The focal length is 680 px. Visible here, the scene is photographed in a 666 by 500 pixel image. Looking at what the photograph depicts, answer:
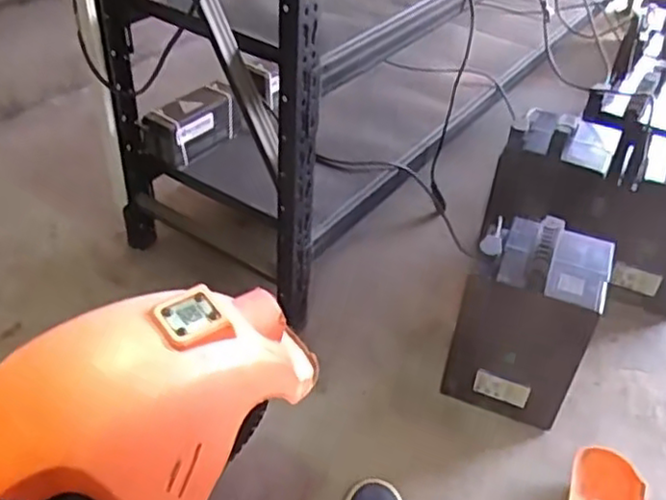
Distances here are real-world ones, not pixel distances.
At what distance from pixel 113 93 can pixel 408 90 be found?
0.62m

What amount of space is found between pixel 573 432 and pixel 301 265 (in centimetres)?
48.8

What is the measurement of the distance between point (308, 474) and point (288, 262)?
0.31 metres

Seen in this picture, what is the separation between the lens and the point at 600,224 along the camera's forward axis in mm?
1193

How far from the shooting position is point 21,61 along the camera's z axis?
5.123 ft

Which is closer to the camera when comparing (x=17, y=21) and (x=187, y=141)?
(x=187, y=141)

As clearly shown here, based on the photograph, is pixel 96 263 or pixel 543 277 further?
pixel 96 263

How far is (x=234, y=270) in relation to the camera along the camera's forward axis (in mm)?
1368

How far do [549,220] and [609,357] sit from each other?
337mm

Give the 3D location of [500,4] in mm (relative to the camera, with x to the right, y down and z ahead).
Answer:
(409, -599, 1661)

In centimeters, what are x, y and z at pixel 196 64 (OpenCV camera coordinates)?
(-28.6, -38.9, 143.3)

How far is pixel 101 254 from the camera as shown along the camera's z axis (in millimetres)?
1281

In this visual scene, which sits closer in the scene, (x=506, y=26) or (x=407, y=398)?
(x=407, y=398)

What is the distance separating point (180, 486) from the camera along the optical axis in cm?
63.6

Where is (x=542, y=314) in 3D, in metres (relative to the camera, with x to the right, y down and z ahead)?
(0.282, 0.088, 0.920)

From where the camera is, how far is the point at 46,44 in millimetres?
1600

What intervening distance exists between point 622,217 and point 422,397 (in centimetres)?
46.9

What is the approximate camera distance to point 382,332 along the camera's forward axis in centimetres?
116.1

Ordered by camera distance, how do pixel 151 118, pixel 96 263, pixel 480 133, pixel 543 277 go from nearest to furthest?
pixel 543 277
pixel 151 118
pixel 96 263
pixel 480 133

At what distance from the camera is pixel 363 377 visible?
109.9 cm

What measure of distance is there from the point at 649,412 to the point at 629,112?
53.4cm

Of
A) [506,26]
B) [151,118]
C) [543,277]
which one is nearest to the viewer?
[543,277]

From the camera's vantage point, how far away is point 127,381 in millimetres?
594
